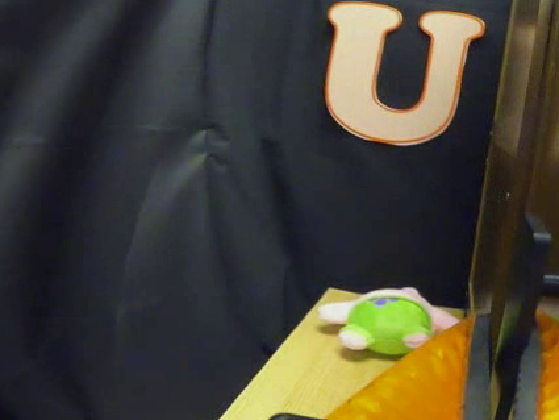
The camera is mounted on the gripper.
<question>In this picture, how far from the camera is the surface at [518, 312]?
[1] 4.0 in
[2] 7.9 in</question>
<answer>[1] 4.0 in</answer>
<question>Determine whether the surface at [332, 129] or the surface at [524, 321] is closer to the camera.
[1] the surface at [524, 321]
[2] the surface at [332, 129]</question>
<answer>[1] the surface at [524, 321]</answer>
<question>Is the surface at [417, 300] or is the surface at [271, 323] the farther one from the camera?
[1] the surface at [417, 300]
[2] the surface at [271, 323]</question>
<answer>[2] the surface at [271, 323]</answer>
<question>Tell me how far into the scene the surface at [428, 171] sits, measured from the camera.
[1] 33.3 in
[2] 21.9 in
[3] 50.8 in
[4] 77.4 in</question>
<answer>[1] 33.3 in</answer>
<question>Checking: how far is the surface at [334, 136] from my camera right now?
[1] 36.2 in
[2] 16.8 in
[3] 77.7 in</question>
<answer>[1] 36.2 in</answer>
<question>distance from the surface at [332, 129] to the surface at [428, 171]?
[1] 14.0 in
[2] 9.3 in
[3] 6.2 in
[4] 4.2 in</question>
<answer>[2] 9.3 in</answer>
